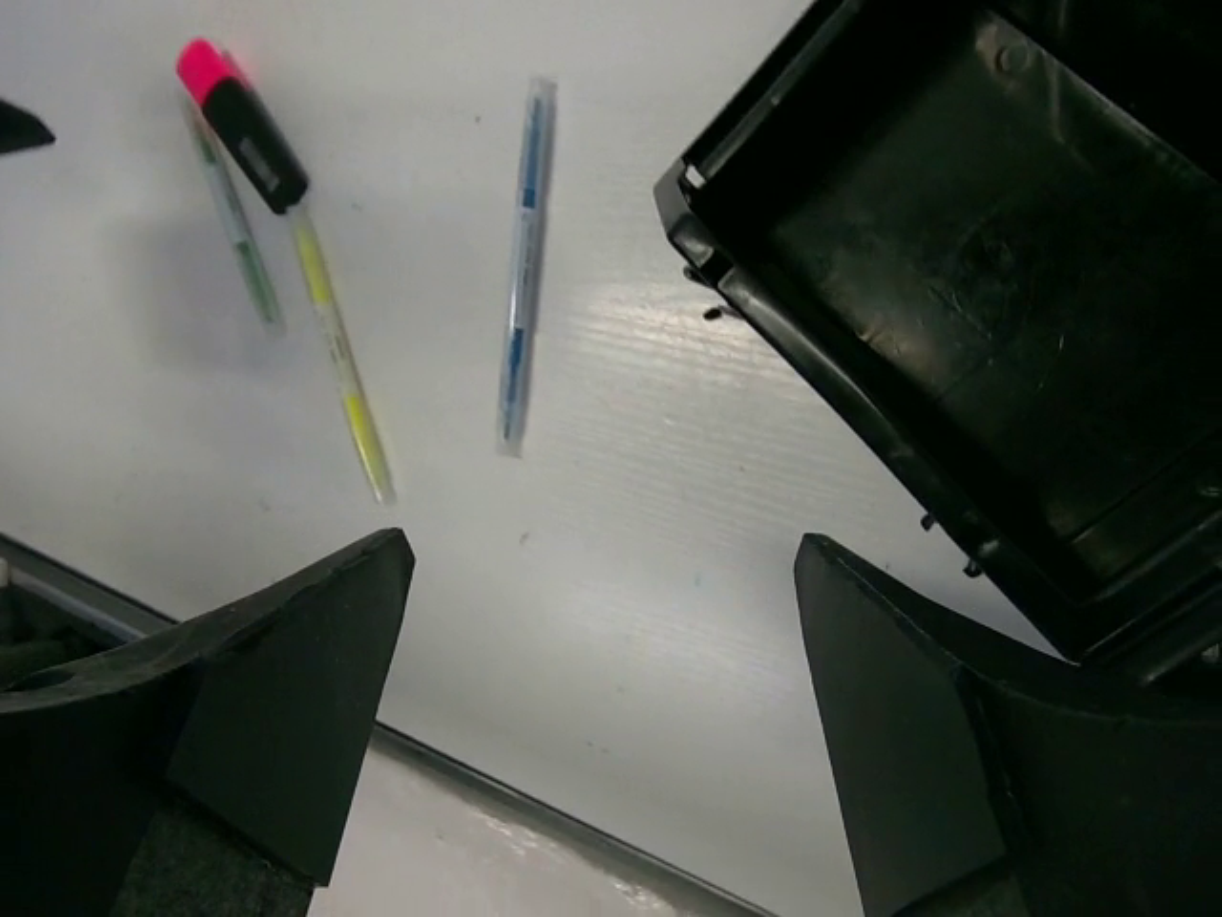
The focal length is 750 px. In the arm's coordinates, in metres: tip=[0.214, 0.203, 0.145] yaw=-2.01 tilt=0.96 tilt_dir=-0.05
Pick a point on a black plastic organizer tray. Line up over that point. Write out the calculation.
Black plastic organizer tray: at (955, 287)
Going straight down, the gripper lands at: (792, 504)
Offset right in the image ≈ 0.053 m
Offset up in the image ≈ 0.070 m
Image right, in the arm's axes = (cos(yaw), sin(yaw)) = (cos(-2.01), sin(-2.01)) = (-0.425, -0.905)
Image up, in the arm's axes = (-sin(yaw), cos(yaw)) = (0.905, -0.425)
Move = offset right · image right + offset up · image up = 0.053 · (-0.425, -0.905) + 0.070 · (0.905, -0.425) = (0.041, -0.078) m
New position = tip + move = (0.214, 0.203) + (0.041, -0.078) = (0.255, 0.125) m
Distance to move = √(0.041² + (-0.078)²) = 0.088 m
Lined up already (within 0.02 m)? 0.088 ≥ 0.02, so no
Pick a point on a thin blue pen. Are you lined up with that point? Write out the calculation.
Thin blue pen: at (520, 268)
Going straight down, the gripper lands at: (792, 504)
Offset right in the image ≈ -0.111 m
Offset up in the image ≈ 0.093 m
Image right, in the arm's axes = (cos(yaw), sin(yaw)) = (cos(-2.01), sin(-2.01)) = (-0.425, -0.905)
Image up, in the arm's axes = (-sin(yaw), cos(yaw)) = (0.905, -0.425)
Move = offset right · image right + offset up · image up = -0.111 · (-0.425, -0.905) + 0.093 · (0.905, -0.425) = (0.131, 0.061) m
New position = tip + move = (0.214, 0.203) + (0.131, 0.061) = (0.345, 0.264) m
Distance to move = √(0.131² + 0.061²) = 0.145 m
Lined up (within 0.02 m)? 0.145 ≥ 0.02, so no
